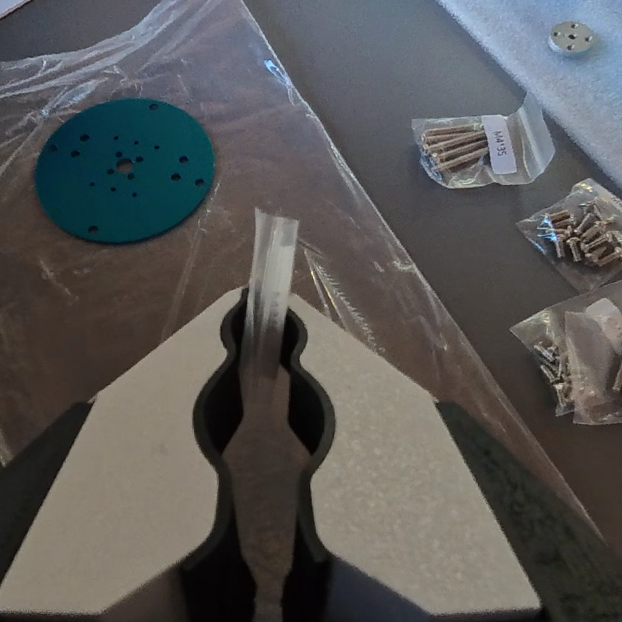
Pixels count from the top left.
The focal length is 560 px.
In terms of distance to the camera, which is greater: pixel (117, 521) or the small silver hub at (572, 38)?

The small silver hub at (572, 38)

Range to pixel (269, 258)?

4.8 inches

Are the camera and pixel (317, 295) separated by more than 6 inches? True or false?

True

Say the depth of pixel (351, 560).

2.7 inches

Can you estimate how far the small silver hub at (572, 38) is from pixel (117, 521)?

11.9 inches

